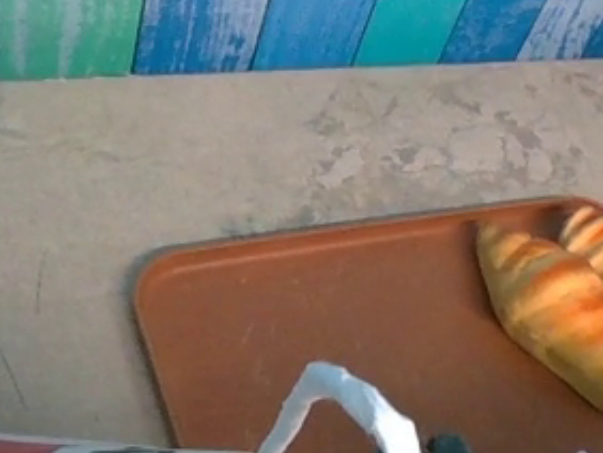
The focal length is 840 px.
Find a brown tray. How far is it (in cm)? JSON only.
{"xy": [379, 298], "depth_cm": 52.5}
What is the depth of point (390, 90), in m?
0.69
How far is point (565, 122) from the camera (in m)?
0.75
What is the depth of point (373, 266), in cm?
54.0
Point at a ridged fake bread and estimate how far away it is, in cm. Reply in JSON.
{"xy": [550, 302], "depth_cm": 52.1}
